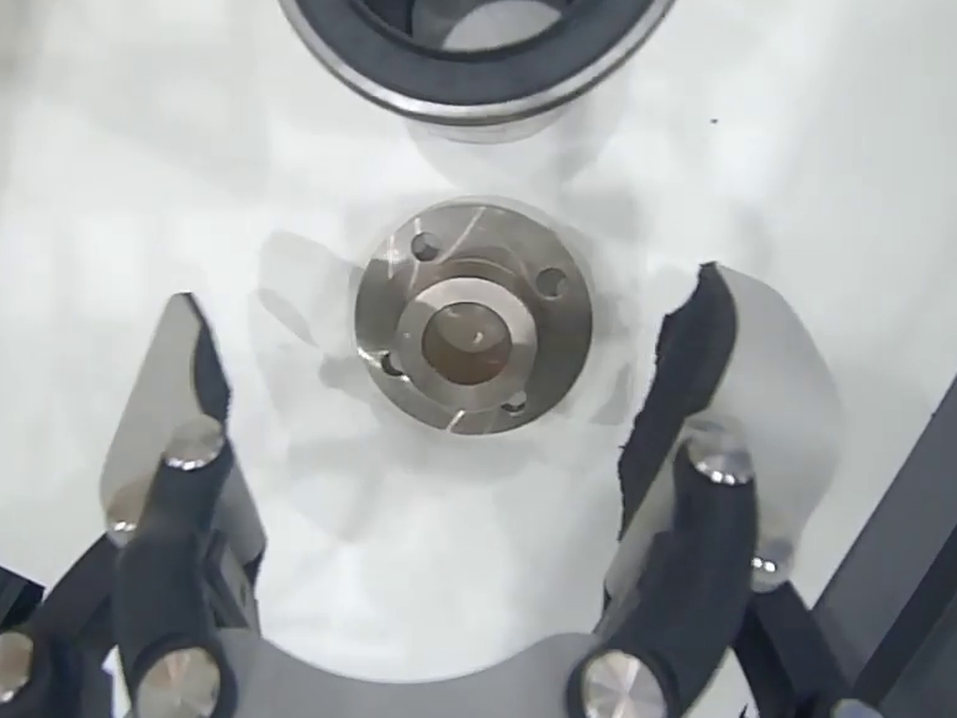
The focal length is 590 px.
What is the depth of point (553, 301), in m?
0.134
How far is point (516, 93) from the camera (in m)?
0.070
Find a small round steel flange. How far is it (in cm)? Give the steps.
Location: (472, 334)
Opposite edges: (355, 317), (591, 317)
Apparent size = 591 - 355 = 236 px
Real size: about 5.5 cm
Depth = focal length * real size / apparent size = 590 * 5.5 / 236 = 13.8 cm
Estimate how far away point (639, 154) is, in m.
0.135
